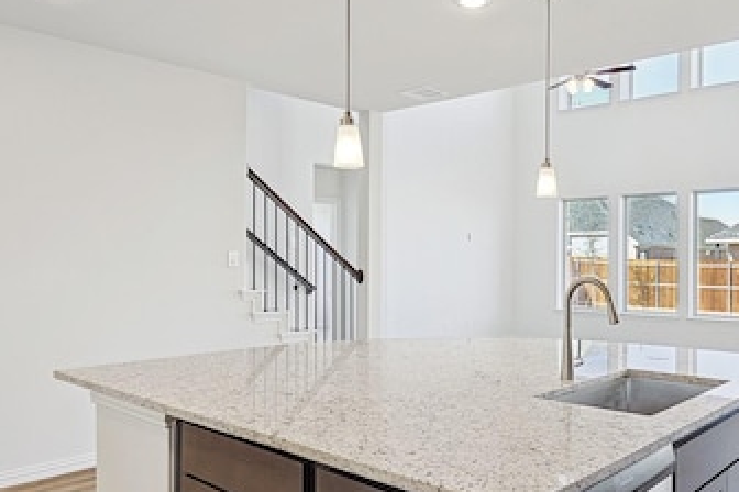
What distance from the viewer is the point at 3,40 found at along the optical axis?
4028 mm

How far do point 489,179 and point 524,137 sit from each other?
872mm

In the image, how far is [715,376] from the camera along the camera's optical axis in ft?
7.38

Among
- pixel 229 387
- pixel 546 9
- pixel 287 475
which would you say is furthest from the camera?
pixel 546 9

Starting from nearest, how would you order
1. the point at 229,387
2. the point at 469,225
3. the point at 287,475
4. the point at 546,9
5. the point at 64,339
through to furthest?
the point at 287,475
the point at 229,387
the point at 546,9
the point at 64,339
the point at 469,225

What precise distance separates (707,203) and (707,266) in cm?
71

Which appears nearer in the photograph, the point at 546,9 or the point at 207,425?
the point at 207,425

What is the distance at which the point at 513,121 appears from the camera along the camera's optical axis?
9045 mm

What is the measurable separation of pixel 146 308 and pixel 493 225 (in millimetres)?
5240

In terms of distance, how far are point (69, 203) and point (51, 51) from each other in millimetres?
882

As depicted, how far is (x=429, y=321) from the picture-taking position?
7904 mm

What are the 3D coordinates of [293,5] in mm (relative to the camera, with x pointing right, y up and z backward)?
(-360, 1205, -3460)

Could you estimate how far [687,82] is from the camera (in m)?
7.12

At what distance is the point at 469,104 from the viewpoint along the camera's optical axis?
8419 millimetres

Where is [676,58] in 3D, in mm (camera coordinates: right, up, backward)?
(3492, 2133, -7221)

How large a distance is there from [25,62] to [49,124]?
0.35m

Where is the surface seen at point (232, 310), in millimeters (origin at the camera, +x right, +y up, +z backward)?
(-960, -474, -4970)

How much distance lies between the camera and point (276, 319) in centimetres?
523

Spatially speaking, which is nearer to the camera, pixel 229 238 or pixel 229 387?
pixel 229 387

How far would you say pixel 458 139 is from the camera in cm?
826

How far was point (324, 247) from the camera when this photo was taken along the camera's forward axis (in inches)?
234

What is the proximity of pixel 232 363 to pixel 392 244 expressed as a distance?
503 centimetres

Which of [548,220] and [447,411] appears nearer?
[447,411]
